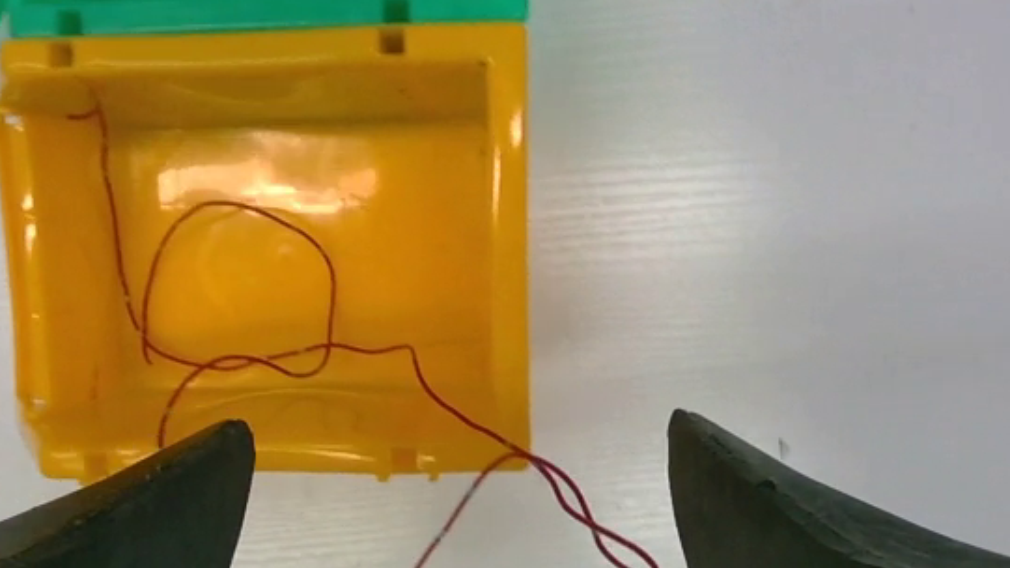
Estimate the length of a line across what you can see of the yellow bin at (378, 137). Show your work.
True size: about 11.9 cm
Edges: (258, 34), (264, 468)
Size in pixels = sqrt((264 - 258)^2 + (468 - 34)^2) = 434 px
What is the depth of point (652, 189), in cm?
27.2
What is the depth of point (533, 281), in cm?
27.6
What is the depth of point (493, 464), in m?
0.208
